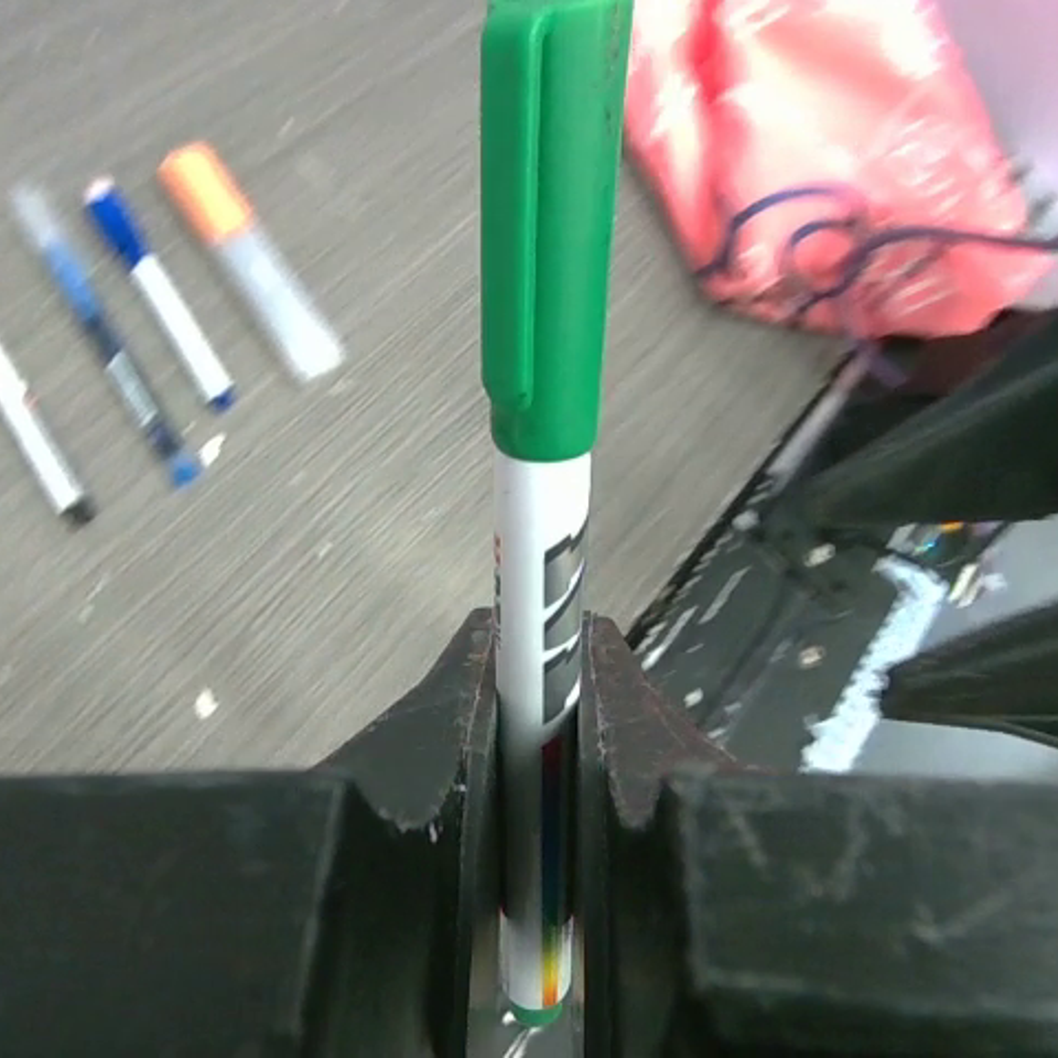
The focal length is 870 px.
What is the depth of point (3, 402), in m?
0.333
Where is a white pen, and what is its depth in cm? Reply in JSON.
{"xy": [106, 208], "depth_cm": 36.4}
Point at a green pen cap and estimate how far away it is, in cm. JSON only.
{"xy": [552, 54], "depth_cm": 6.9}
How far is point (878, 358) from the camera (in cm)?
52.4
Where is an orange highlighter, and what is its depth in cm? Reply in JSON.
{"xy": [195, 177], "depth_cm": 37.8}
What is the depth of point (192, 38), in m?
0.413
